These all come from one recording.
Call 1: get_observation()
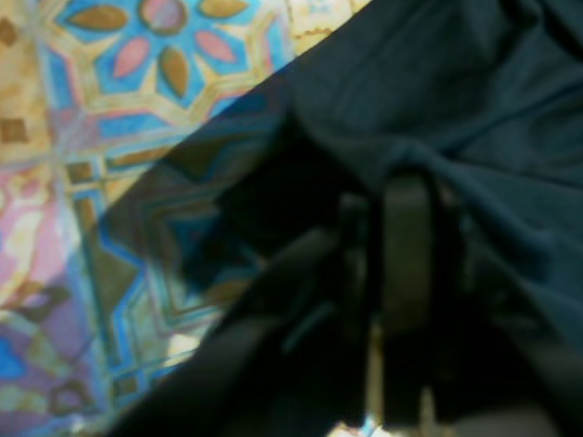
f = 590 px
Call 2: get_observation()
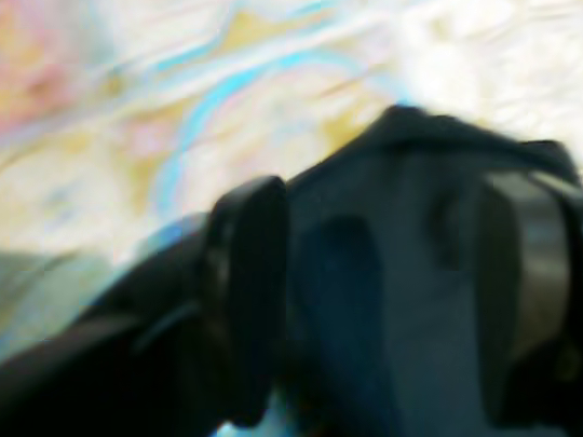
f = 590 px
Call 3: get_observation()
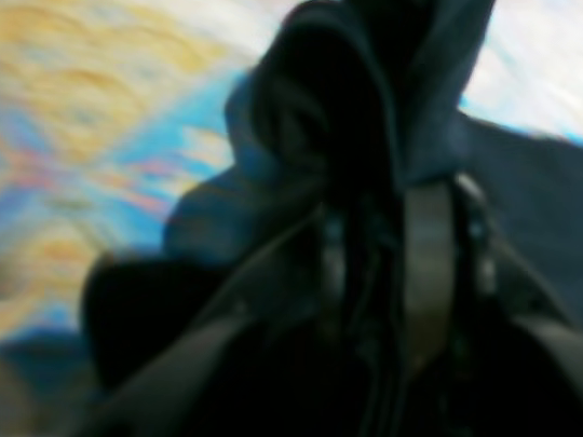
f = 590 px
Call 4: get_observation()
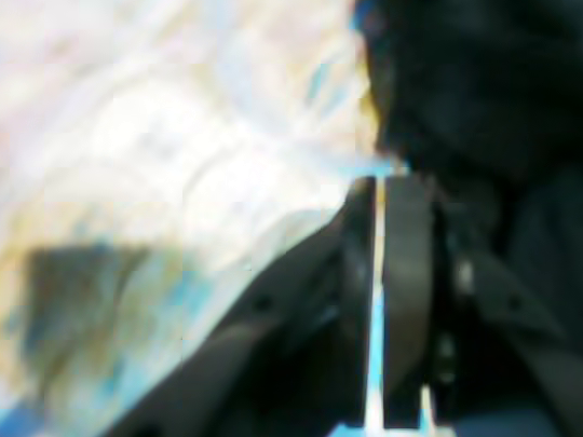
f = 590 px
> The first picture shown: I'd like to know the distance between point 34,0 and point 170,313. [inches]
4.6
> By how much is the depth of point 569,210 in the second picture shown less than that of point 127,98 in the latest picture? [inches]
3.1
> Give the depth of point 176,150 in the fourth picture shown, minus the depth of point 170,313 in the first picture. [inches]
-2.2
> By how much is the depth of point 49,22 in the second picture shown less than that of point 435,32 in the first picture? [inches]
3.6
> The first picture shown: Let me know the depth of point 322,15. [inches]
9.9
